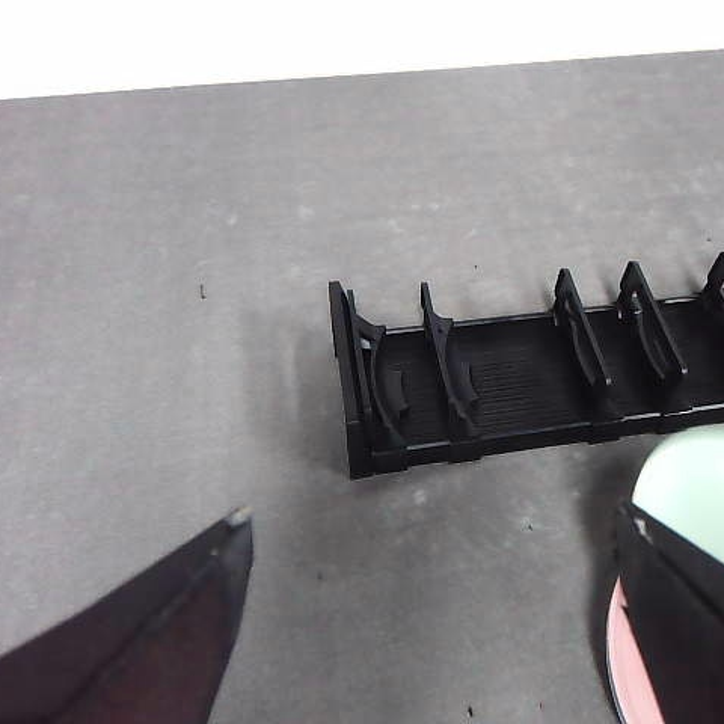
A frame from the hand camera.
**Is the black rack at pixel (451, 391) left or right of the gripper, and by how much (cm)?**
Around 1 cm right.

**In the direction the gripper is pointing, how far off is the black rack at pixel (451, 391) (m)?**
0.33 m.

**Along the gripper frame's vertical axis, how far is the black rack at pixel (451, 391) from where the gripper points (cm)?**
Move the gripper 11 cm down.

